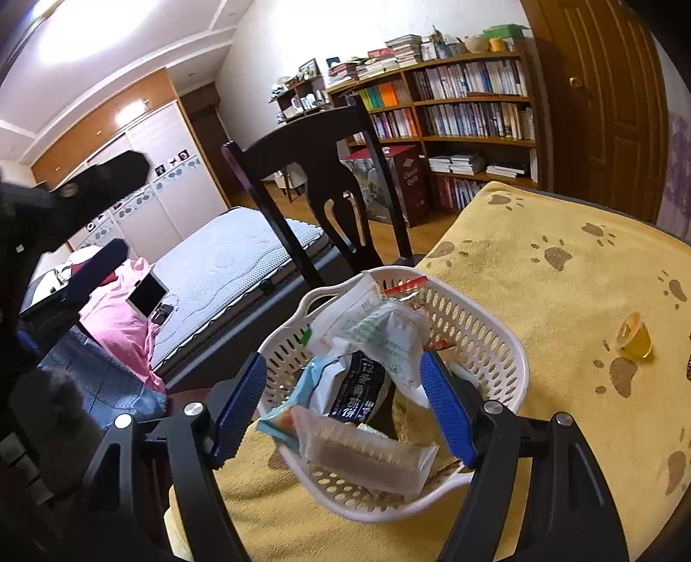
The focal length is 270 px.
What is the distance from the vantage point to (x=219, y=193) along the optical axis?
344.1 cm

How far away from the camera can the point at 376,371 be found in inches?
6.71

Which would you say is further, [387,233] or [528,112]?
[387,233]

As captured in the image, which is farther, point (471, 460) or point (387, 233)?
point (387, 233)

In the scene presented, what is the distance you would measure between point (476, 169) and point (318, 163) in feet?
4.341

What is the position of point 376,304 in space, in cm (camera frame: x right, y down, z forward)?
(2.2, 1.3, 18.0)

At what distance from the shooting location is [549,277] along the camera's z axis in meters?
0.241

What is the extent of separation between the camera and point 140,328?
1.034 metres

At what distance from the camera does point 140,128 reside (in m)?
2.342

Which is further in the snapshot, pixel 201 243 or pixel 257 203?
pixel 201 243

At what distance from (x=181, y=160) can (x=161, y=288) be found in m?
2.779

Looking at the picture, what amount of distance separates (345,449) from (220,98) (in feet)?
19.964

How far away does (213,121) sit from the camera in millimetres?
4447

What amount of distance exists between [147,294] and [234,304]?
22.00 inches

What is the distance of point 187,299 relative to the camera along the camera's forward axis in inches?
50.31

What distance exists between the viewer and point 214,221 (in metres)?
2.303

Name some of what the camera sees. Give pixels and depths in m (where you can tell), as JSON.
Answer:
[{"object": "yellow paw-print cloth", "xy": [539, 281], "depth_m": 0.245}, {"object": "white perforated basket", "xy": [496, 341], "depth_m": 0.169}, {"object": "yellow jelly cup", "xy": [635, 337]}, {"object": "clear-wrapped biscuit pack", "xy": [367, 453]}, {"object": "dark-labelled pack", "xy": [360, 389], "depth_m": 0.166}]

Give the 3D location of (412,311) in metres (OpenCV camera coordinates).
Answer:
(0.047, 0.019, 0.179)
